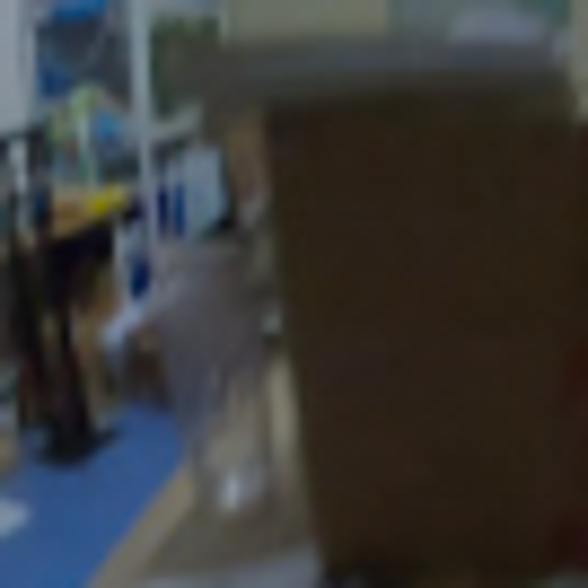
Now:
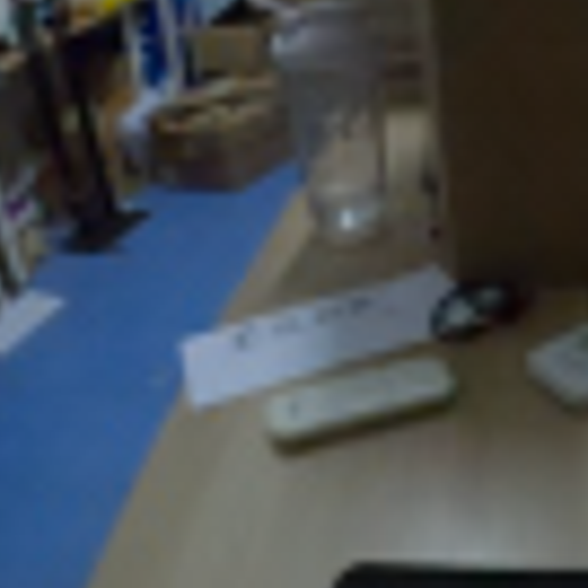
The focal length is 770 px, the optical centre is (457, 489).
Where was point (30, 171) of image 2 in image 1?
[10, 372]
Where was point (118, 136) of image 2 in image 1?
[98, 348]
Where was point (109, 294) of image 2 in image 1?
[72, 515]
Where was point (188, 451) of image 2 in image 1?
out of view
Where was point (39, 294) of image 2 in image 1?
[6, 503]
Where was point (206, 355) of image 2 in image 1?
out of view
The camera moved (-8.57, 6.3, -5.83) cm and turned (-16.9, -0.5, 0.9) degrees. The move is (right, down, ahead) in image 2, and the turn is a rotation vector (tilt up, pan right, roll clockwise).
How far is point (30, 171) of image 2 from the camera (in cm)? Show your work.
Same point in image 1: (10, 372)
Lens distortion: too large to triangulate
Depth ≈ 246.9 cm
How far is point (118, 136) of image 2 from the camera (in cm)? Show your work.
Same point in image 1: (98, 348)
Lens distortion: too large to triangulate
Depth ≈ 257.5 cm
